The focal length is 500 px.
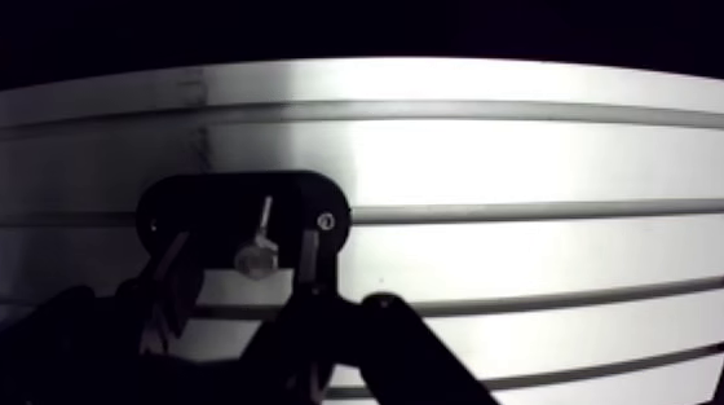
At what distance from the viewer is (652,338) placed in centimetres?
25.7

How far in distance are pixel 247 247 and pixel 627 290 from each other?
0.213 m

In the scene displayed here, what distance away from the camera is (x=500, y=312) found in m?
0.250

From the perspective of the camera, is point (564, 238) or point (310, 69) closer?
point (310, 69)

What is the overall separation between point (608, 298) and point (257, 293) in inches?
7.62

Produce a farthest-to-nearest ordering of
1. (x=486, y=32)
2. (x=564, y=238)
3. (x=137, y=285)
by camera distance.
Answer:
1. (x=564, y=238)
2. (x=486, y=32)
3. (x=137, y=285)

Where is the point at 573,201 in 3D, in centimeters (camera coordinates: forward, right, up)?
(23.6, 10.8, 0.1)

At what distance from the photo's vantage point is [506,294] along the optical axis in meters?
0.246

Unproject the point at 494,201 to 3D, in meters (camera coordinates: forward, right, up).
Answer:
(0.235, 0.064, 0.001)

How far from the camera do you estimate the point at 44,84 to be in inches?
8.48

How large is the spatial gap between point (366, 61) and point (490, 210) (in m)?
0.094

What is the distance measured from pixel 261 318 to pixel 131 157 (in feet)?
0.348

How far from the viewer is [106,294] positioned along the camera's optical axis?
24.2cm

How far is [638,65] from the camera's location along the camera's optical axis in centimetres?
22.2

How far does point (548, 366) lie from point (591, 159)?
11.8 centimetres

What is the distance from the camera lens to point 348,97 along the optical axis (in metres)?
0.223

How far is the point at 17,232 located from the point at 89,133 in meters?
0.078

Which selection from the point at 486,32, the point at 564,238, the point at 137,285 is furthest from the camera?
the point at 564,238

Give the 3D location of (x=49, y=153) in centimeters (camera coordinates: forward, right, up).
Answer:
(22.3, -16.4, 2.6)

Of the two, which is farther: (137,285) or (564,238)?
(564,238)

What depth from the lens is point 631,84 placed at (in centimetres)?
22.4

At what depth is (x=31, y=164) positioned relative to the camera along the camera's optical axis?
0.736 feet

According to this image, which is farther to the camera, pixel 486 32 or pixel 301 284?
pixel 486 32
